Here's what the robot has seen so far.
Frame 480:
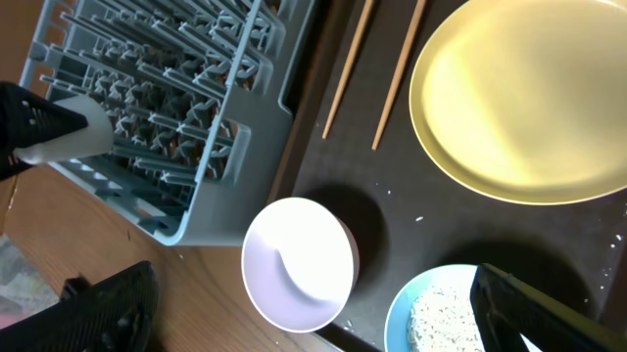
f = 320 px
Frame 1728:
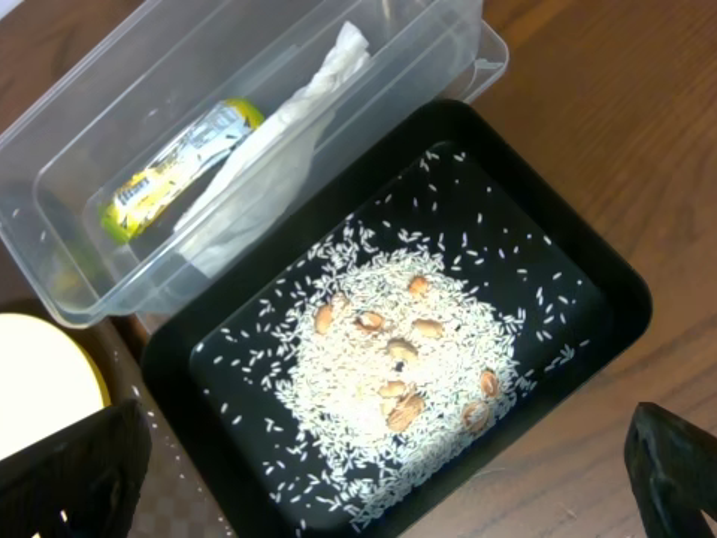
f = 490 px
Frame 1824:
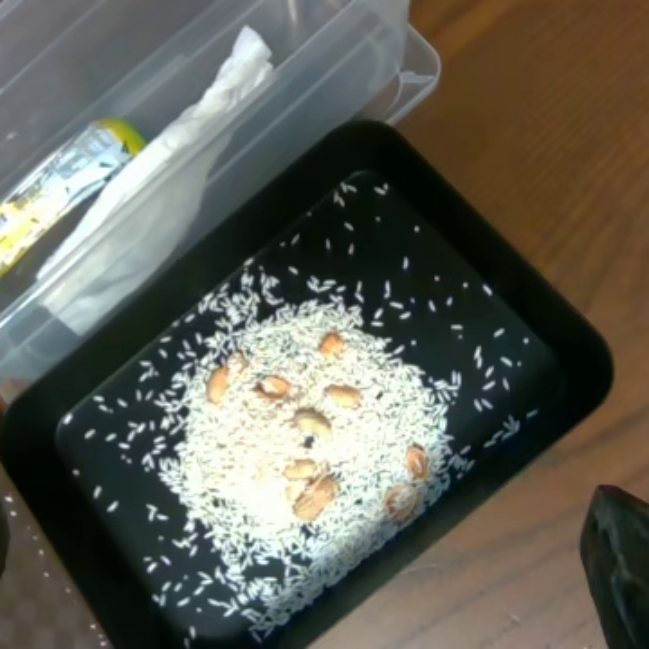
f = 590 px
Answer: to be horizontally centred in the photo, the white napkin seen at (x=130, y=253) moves right.
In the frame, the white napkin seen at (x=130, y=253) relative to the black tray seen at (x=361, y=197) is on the left.
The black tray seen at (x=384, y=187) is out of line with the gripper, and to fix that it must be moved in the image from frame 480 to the left.
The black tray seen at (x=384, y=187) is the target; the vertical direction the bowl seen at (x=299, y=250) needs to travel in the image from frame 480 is up.
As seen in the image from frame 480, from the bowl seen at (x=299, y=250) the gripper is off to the right.
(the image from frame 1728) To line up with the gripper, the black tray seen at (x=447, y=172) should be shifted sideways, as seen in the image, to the left.
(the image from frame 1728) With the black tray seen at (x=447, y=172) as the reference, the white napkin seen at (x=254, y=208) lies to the left in the picture.
